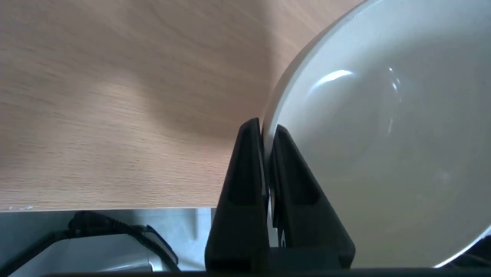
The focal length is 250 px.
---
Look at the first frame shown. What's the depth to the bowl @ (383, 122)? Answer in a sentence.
The bowl @ (383, 122) lies at roughly 16.3 cm from the camera.
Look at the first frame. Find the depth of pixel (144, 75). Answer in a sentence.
The camera sees pixel (144, 75) at a depth of 13.7 cm.
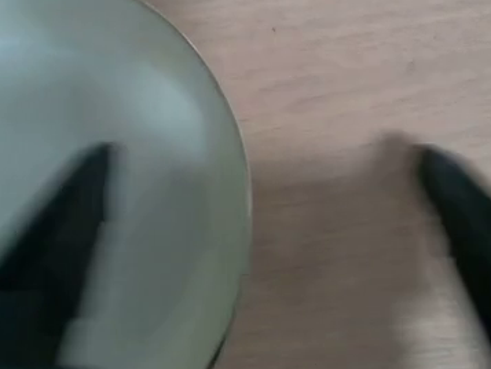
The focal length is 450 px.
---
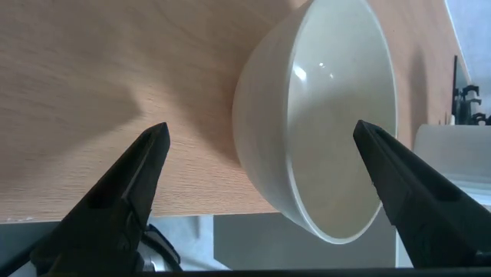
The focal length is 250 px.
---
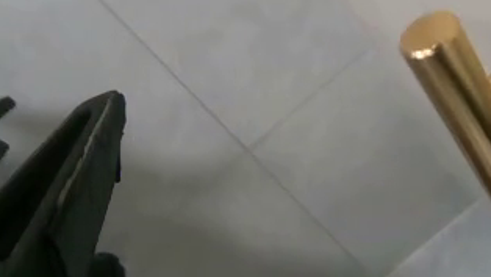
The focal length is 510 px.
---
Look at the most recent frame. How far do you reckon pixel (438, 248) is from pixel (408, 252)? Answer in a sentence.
A straight line from pixel (438, 248) to pixel (408, 252) would be 5.0 cm long.
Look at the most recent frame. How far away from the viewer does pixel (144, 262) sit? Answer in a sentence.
The camera is separated from pixel (144, 262) by 75.2 cm.
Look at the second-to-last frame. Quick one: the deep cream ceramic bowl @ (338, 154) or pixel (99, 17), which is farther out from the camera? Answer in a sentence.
Given pixel (99, 17) and the deep cream ceramic bowl @ (338, 154), the farther one from the lens is the deep cream ceramic bowl @ (338, 154).
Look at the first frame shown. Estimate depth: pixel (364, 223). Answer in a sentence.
The camera is separated from pixel (364, 223) by 16.4 cm.
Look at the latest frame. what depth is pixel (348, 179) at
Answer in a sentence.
The distance between the lens and pixel (348, 179) is 75.3 cm.
